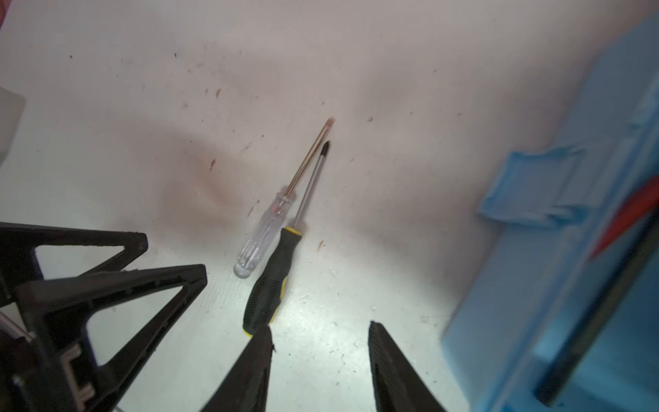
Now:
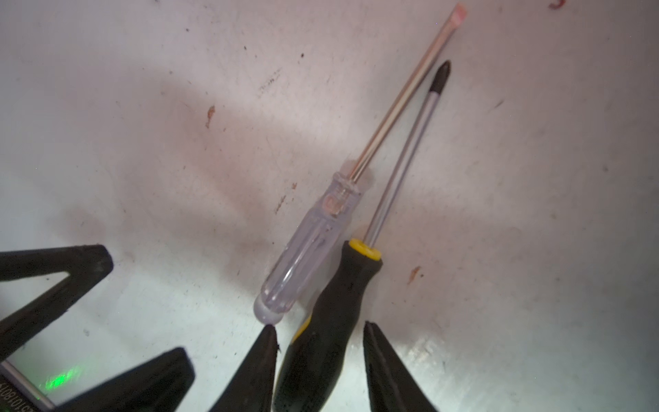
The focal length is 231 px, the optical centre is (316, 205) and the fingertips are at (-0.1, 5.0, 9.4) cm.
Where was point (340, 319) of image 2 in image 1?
[279, 265]
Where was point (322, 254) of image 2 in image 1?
[270, 237]
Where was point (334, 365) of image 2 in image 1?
[277, 290]
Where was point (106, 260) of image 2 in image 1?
[145, 243]
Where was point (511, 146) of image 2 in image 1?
[358, 179]
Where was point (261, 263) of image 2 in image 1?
[238, 247]
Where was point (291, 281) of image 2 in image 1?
[254, 254]
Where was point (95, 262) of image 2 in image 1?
[139, 242]
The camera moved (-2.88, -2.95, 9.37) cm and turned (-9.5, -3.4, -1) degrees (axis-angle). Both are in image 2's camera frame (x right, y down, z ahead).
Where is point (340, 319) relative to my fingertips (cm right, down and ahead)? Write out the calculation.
In image 1: (279, 265)
Lens distortion: small
With the camera's turn undone = (279, 265) rotated by (9.5, 3.4, 1) degrees = (293, 225)
Parallax in y = 225 − 319 = -94 px
Pixels from centre = 225 − 205 = 20 px
Depth = (focal length × move down − pixels from centre × move ahead) ÷ parallax = (231 × (-2.95) − 20 × 9.37) ÷ (-94) = (-681.45 − 187.4) ÷ (-94) = -868.85 ÷ (-94) = 9.2 cm
Right of the camera ≈ 1.0 cm
Down from the camera ≈ 4.3 cm
Offset = (right, down, depth) − fingertips = (1.0, 4.3, 9.2) − (-0.1, 5.0, 9.4) = (1.1, -0.7, -0.2) cm
Is that point where the fingertips would close? yes
